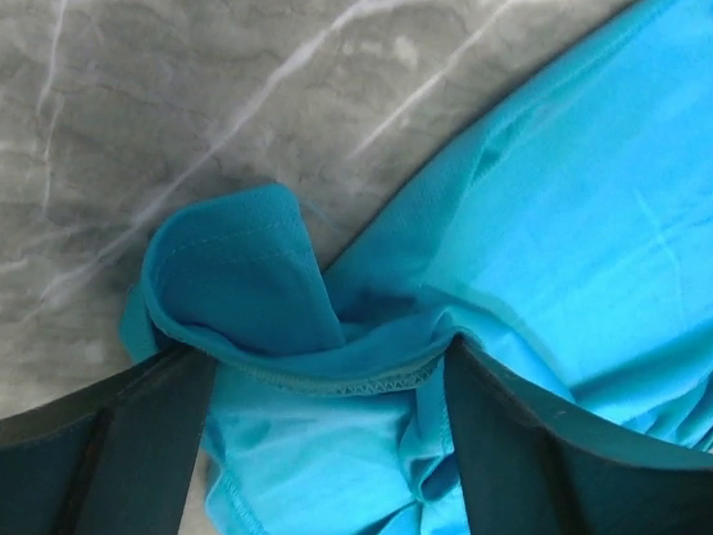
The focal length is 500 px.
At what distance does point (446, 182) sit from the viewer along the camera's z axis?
146 millimetres

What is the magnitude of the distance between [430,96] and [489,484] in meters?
0.099

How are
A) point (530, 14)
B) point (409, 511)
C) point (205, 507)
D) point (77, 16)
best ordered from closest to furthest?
point (77, 16), point (530, 14), point (205, 507), point (409, 511)

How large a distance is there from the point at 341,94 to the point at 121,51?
0.168 ft

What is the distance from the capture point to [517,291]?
8.08 inches

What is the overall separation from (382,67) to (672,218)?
170 mm

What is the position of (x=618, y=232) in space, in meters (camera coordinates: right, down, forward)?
(0.112, -0.015, 0.215)

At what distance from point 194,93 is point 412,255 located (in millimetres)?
77

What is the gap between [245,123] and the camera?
0.122m

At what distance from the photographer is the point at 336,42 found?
4.72 inches

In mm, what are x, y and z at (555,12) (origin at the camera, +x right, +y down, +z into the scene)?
(55, -70, 141)

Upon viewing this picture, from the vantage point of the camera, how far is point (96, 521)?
8.0 centimetres

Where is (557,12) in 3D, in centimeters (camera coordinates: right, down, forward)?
(5.5, -7.0, 14.1)

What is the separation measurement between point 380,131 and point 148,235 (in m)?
0.067

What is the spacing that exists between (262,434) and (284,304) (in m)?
0.075

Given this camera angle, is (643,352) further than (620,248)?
Yes

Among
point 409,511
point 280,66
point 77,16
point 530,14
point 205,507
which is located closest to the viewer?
point 77,16

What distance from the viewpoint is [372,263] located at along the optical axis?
15.6 centimetres

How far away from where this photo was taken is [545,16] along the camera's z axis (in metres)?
0.140

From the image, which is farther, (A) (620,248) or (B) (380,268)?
(A) (620,248)

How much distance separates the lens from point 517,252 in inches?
7.60

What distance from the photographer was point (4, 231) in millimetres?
112

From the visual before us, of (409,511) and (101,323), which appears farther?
(409,511)
